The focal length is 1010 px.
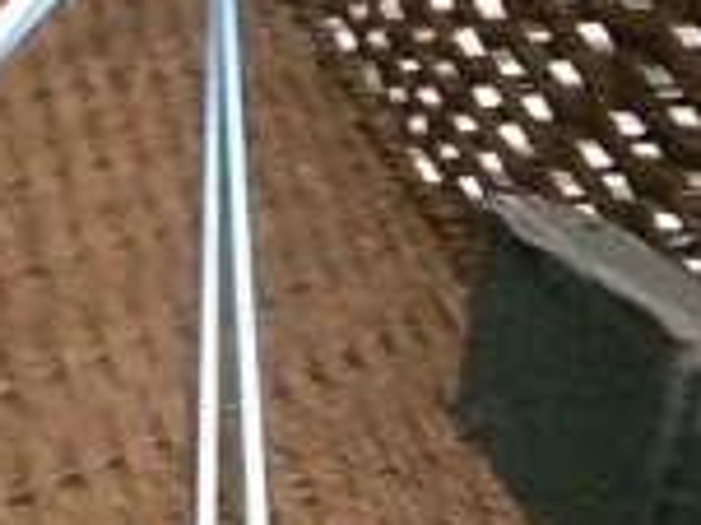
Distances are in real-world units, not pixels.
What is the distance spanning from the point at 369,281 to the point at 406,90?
0.177ft

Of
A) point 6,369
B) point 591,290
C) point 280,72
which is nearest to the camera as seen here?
point 591,290

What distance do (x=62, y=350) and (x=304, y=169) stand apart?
91 mm

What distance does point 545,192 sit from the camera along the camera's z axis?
0.257 meters

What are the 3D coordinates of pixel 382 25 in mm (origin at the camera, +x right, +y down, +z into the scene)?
(7, -64, 290)

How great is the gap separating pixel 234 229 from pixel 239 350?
35 mm

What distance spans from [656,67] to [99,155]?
131 millimetres

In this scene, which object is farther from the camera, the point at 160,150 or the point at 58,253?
the point at 160,150

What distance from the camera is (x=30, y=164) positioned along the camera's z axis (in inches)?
9.86

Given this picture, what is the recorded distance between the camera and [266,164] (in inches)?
11.05

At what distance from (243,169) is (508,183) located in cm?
6.8

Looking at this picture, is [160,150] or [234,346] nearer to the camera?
[234,346]

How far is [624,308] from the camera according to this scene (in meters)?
0.093

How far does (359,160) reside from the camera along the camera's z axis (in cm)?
29.4

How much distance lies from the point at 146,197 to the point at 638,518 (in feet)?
0.621

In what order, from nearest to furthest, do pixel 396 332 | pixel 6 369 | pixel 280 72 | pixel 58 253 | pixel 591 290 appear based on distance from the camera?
1. pixel 591 290
2. pixel 6 369
3. pixel 58 253
4. pixel 396 332
5. pixel 280 72

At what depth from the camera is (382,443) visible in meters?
0.247

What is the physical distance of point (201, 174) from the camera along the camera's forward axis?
0.886ft

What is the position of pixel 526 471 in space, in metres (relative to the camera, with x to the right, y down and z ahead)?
(0.018, 0.022, 0.107)

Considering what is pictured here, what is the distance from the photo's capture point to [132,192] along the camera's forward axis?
25.8 cm

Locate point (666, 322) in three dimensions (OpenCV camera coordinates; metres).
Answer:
(0.025, 0.005, 0.089)

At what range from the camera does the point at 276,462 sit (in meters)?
0.233

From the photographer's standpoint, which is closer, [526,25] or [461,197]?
[526,25]
